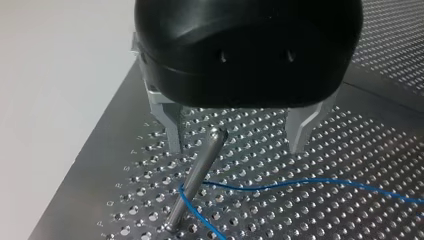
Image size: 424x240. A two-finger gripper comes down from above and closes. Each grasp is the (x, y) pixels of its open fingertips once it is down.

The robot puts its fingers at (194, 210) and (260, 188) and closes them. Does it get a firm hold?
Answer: No

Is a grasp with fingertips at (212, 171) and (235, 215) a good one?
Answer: No

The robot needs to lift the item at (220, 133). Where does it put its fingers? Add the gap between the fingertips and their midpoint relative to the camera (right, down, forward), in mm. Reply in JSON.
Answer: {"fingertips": [[178, 180], [241, 156]], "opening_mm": 48, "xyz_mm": [-2, 25, 195]}

